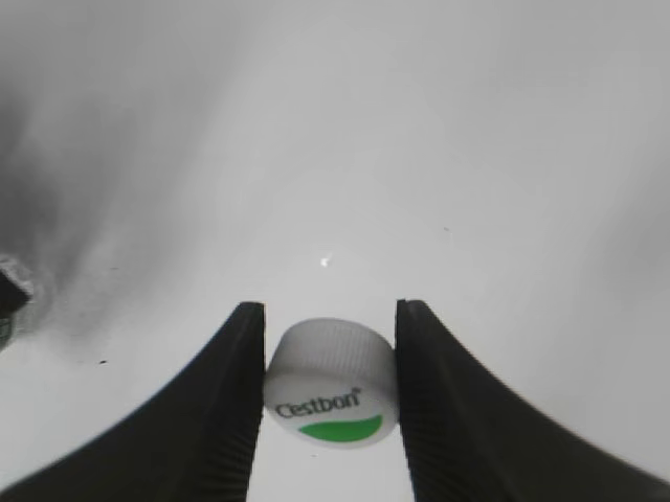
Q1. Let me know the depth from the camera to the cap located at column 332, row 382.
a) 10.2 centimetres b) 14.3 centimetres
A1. a) 10.2 centimetres

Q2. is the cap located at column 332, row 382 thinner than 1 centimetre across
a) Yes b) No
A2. b) No

